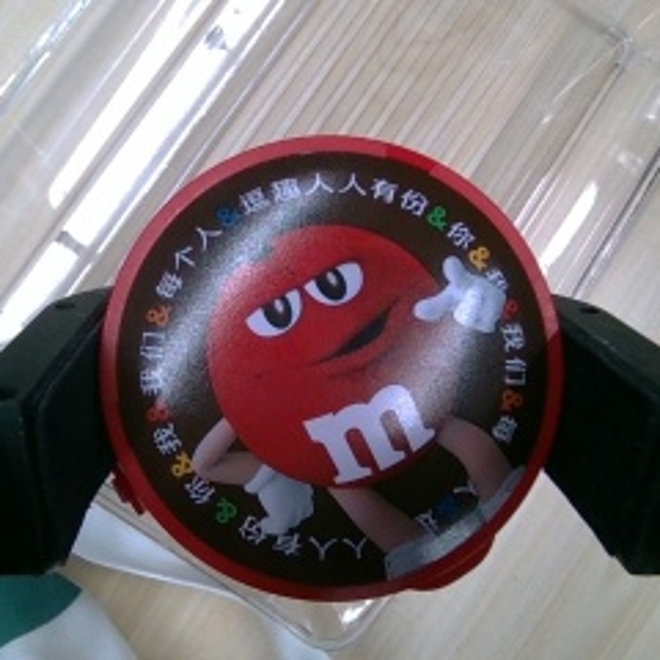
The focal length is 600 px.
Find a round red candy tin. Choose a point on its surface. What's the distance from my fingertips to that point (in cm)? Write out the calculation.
Where the fingertips would meet: pixel (333, 340), depth ~ 11.2 cm
Round red candy tin: pixel (331, 339), depth ~ 8.4 cm
Forward = object depth - fingertip depth = 8.4 - 11.2 = -2.8 cm
Right of the fingertips ~ -0.3 cm
Down from the fingertips ~ -0.1 cm
Total distance = sqrt(forward**2 + right**2 + down**2) = sqrt((-2.8)**2 + (-0.3)**2 + (-0.1)**2) = 2.8 cm
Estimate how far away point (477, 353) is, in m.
0.085
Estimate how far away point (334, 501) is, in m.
0.085
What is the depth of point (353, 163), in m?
0.084
